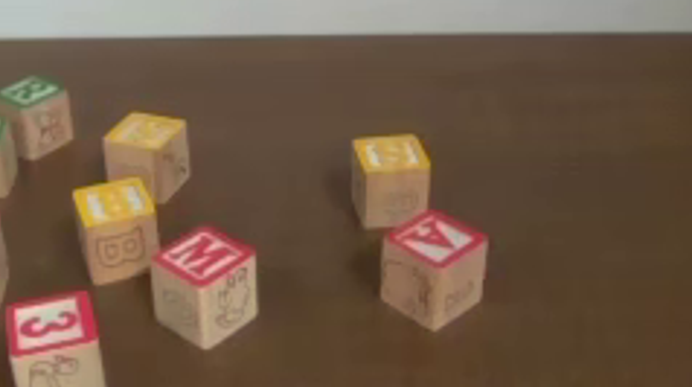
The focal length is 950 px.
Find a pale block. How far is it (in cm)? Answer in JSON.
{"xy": [431, 248], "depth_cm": 36.5}
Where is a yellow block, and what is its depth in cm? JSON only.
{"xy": [114, 199], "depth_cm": 40.2}
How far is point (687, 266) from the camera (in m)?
0.402
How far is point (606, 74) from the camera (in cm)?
56.8
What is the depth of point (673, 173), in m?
0.466
